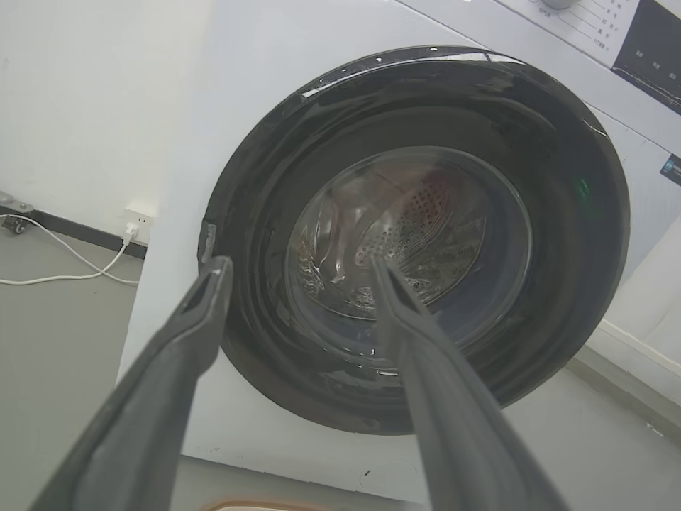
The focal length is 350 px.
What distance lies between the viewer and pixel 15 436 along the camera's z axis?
49.0 cm

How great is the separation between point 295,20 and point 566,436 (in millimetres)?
1352

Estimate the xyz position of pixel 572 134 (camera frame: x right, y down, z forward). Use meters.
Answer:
(0.226, -0.118, 0.349)

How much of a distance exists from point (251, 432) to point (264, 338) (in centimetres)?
21.7

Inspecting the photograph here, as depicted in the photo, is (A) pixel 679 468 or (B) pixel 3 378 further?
(A) pixel 679 468

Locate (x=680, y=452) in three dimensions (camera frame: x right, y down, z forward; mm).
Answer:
(1236, 716, 1299)

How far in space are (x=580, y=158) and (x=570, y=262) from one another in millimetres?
125

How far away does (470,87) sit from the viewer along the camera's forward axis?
33.0 cm

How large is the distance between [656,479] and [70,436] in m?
1.578

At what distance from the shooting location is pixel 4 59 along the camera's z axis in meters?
0.729

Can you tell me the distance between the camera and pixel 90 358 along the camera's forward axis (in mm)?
669

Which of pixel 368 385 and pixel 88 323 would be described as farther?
pixel 88 323

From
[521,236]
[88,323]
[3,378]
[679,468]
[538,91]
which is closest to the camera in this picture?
[538,91]

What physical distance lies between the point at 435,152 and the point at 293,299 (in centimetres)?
24.5

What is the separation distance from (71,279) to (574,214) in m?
1.050

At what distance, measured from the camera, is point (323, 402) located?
0.487m

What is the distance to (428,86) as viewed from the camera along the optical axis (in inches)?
12.89

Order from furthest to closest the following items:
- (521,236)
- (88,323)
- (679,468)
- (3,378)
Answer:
(679,468) > (88,323) > (3,378) > (521,236)

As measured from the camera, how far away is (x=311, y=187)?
37.8 cm

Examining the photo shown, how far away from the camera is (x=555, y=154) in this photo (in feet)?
1.207

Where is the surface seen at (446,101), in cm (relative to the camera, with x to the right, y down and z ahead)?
(10.2, -14.9, 33.9)

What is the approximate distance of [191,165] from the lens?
35.7 centimetres

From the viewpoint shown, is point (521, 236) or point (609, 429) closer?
point (521, 236)
